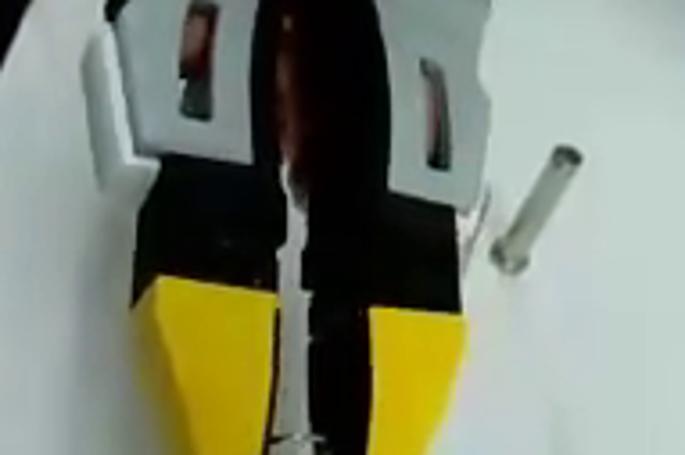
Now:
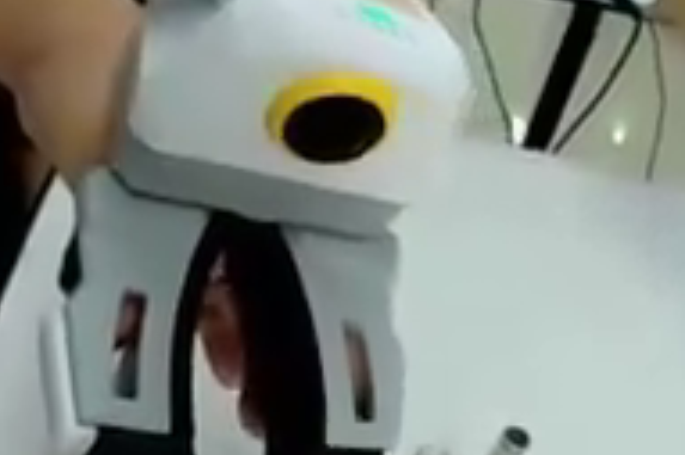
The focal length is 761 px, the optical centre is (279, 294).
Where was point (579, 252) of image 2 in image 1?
[606, 27]
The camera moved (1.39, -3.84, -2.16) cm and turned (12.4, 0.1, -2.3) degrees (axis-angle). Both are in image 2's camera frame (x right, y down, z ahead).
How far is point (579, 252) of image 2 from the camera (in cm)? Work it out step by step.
In image 1: (606, 27)
Lens distortion: too large to triangulate
Depth ≈ 49.9 cm
